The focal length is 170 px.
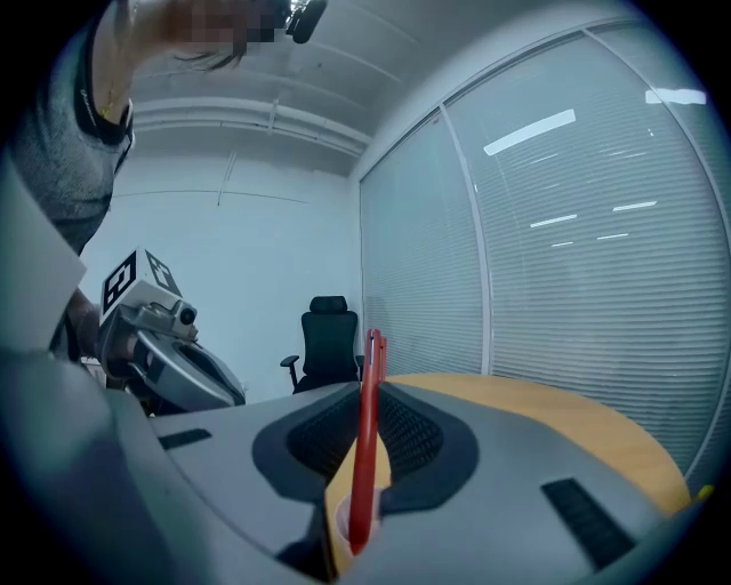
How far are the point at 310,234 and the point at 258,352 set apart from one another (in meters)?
1.23

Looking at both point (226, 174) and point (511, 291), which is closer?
point (511, 291)

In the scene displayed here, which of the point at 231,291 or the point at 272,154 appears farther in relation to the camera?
the point at 272,154

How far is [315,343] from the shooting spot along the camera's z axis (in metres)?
1.49

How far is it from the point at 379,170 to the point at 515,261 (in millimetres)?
1397

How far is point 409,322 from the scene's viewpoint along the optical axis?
3.713ft

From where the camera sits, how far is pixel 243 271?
1350 millimetres

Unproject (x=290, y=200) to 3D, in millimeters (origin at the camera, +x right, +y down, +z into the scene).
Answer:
(-804, -980, 1570)

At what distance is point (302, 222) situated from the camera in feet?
5.31

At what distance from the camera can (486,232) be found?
0.70 meters

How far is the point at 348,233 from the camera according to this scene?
1.84 m

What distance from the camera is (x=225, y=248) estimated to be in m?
1.27

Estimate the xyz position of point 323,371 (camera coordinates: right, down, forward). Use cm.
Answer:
(-39.8, 68.4, 144.1)

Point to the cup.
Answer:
[340,522]

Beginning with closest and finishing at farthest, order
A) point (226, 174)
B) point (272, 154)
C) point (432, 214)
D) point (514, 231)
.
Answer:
point (514, 231) < point (432, 214) < point (226, 174) < point (272, 154)

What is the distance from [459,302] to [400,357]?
0.60m

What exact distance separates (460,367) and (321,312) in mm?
1231

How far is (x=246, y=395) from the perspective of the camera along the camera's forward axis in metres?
1.26

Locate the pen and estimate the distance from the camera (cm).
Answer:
(367, 423), 9.8 cm
